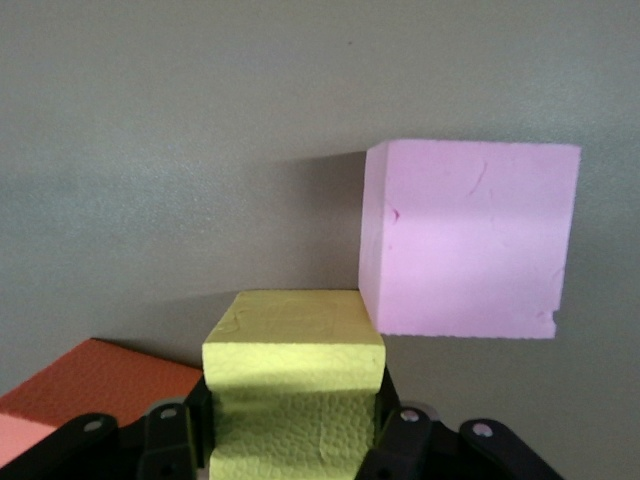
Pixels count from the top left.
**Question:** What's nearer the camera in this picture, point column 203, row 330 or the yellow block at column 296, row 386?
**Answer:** yellow block at column 296, row 386

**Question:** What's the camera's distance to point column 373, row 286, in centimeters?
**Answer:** 13.6

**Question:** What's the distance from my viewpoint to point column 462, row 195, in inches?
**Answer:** 4.7

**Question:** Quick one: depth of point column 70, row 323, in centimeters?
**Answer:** 18.7

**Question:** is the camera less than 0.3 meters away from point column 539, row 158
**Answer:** Yes.

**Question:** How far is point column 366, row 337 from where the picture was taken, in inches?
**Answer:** 5.1

